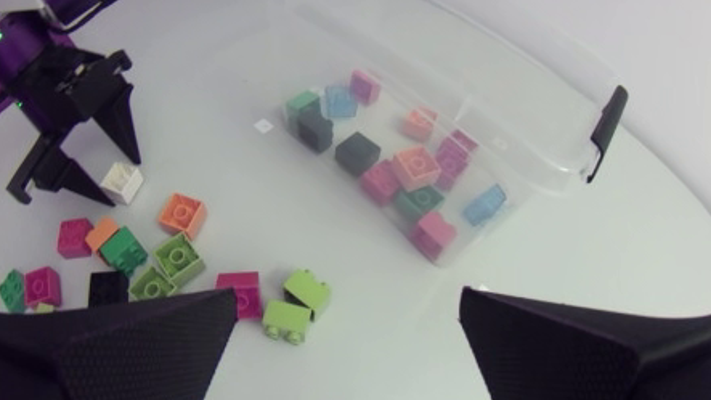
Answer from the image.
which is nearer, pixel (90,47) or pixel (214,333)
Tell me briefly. That's pixel (214,333).
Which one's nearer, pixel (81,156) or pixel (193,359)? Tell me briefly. Pixel (193,359), by the look of it.
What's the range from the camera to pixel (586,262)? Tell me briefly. 33.9 cm, roughly.
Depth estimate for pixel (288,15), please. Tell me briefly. I'd say 23.4 cm.
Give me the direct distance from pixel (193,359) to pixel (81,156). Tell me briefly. I get 38.8 cm.
